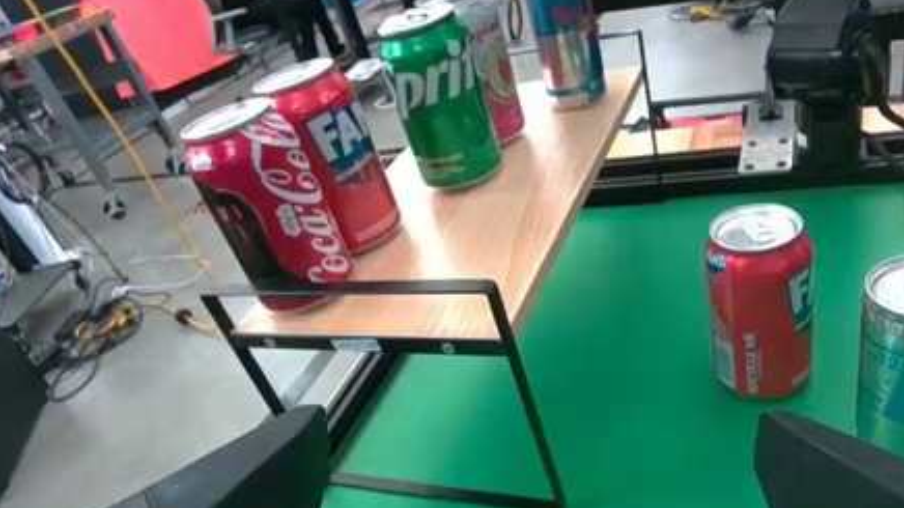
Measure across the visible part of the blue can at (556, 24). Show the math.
Real size: about 4.6 cm
Edges: (535, 29), (592, 16)
Size in the image = sqrt((592 - 535)^2 + (29 - 16)^2) = 58 px
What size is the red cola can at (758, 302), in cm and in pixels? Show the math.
Real size: about 12.8 cm
Edges: (758, 204), (758, 397)
Size in the image = 397 - 204 = 193 px
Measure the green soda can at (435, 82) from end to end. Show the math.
Real size: about 12.5 cm
Edges: (413, 9), (466, 186)
Size in the image = sqrt((466 - 413)^2 + (186 - 9)^2) = 185 px
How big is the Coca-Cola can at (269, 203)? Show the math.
Real size: about 10.9 cm
Edges: (222, 109), (309, 281)
Size in the image = sqrt((309 - 222)^2 + (281 - 109)^2) = 193 px
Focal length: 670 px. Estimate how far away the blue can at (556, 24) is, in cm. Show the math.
Distance from the camera = focal length * real size / size in the image = 670 * 4.6 / 58 = 53.1 cm
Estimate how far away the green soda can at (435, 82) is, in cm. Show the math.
Distance from the camera = focal length * real size / size in the image = 670 * 12.5 / 185 = 45.3 cm
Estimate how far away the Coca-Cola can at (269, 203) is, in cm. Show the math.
Distance from the camera = focal length * real size / size in the image = 670 * 10.9 / 193 = 37.8 cm
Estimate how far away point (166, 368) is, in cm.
239.0
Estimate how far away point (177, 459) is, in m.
1.958
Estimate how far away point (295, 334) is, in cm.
40.8
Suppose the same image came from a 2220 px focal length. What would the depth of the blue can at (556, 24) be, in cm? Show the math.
Distance from the camera = focal length * real size / size in the image = 2220 * 4.6 / 58 = 176.1 cm
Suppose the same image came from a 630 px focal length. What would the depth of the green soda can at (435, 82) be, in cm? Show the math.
Distance from the camera = focal length * real size / size in the image = 630 * 12.5 / 185 = 42.6 cm
